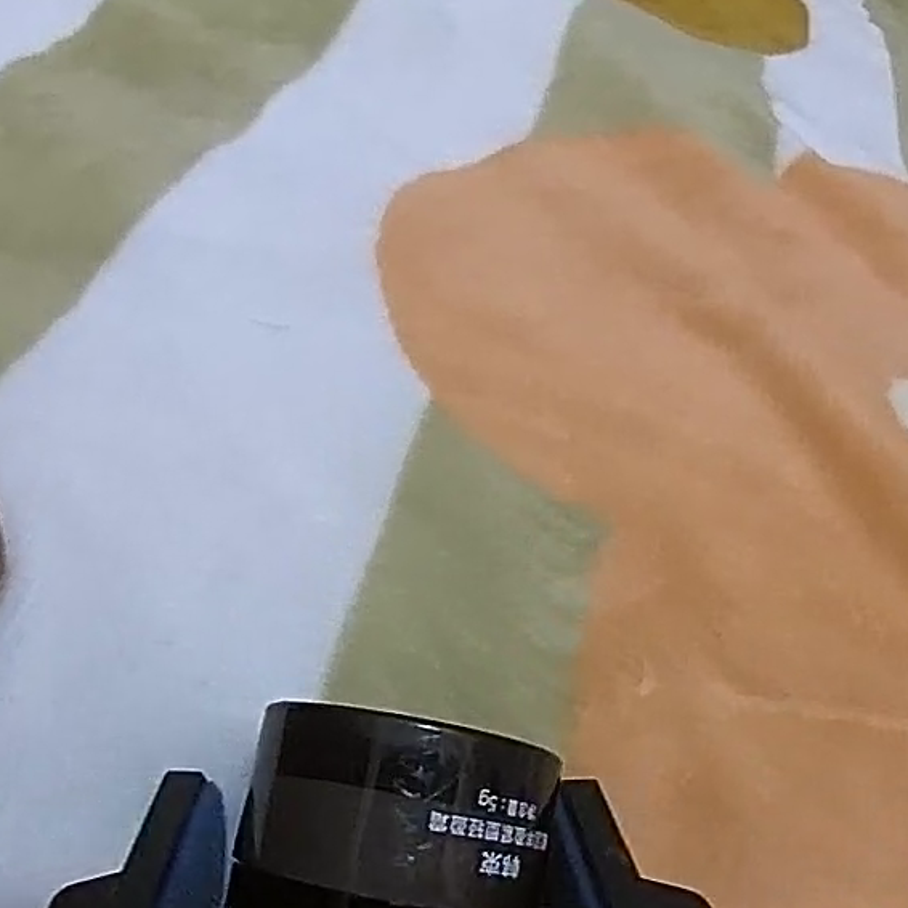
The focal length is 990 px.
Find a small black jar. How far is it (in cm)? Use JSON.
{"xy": [390, 867], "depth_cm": 9.7}
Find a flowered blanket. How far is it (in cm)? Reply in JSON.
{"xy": [782, 470], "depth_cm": 16.6}
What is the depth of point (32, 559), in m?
0.132
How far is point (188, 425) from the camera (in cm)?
15.4
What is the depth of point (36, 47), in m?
0.246
